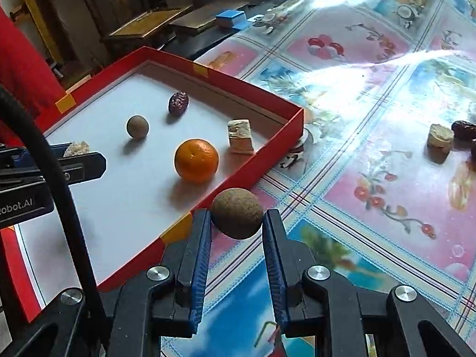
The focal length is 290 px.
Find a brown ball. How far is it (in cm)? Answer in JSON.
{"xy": [238, 211], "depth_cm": 11.8}
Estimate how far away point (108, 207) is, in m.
0.22
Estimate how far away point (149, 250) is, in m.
0.16
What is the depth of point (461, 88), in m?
0.25
